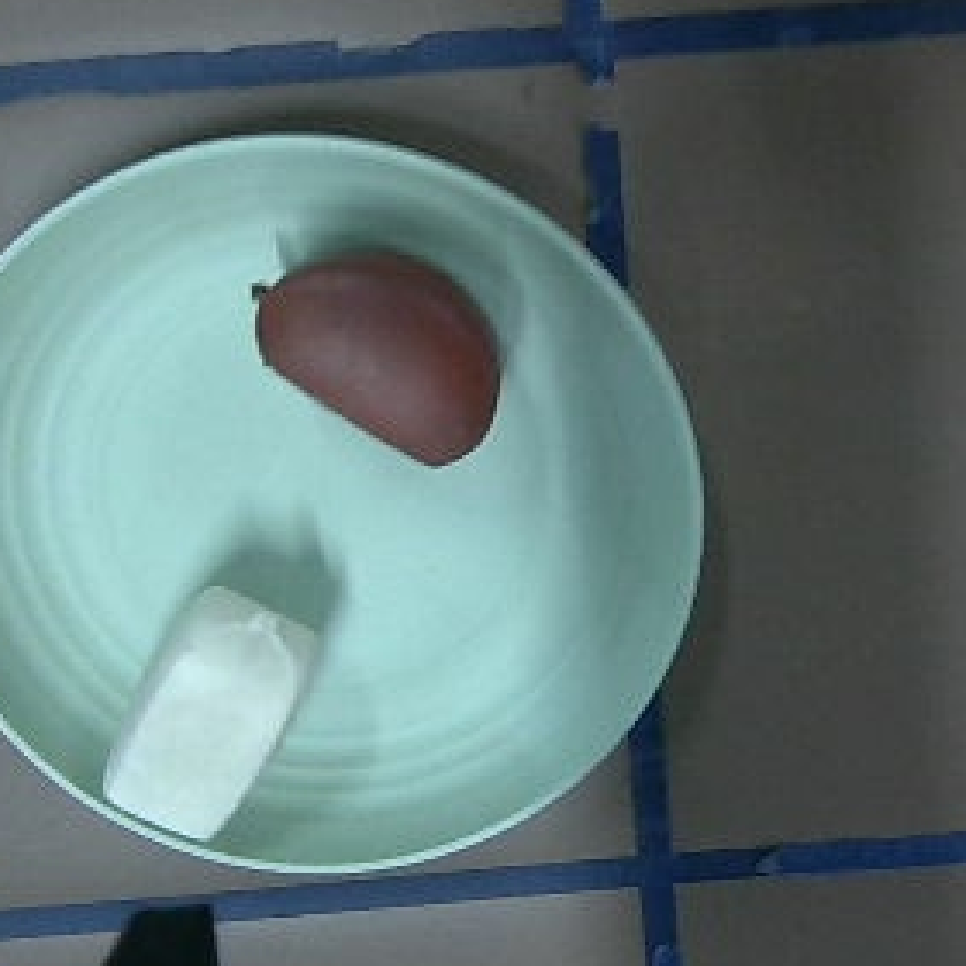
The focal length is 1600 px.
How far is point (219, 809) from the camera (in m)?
0.408
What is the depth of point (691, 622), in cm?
44.9
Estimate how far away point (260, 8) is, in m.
0.402
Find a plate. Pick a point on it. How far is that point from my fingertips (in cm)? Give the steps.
Where the fingertips would meet: pixel (695, 942), depth ≈ 16.0 cm
Plate: pixel (115, 457), depth ≈ 42.7 cm
Forward = object depth - fingertip depth = 42.7 - 16.0 = 26.7 cm
Right of the fingertips ≈ -13.4 cm
Down from the fingertips ≈ -3.4 cm
Distance = √(forward² + right² + down²) = √(26.7² + (-13.4)² + (-3.4)²) = 30.1 cm
